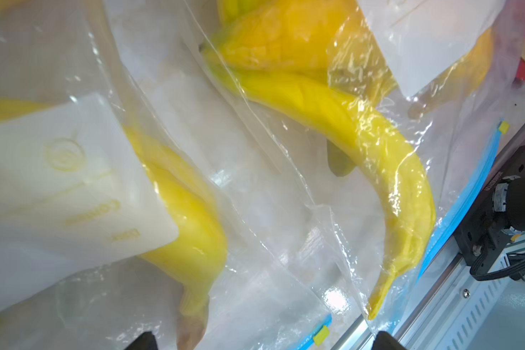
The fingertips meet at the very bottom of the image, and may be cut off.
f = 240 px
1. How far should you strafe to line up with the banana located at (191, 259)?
32 millimetres to the left
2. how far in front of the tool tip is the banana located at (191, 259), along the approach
20 millimetres
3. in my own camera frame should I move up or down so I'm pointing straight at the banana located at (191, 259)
up
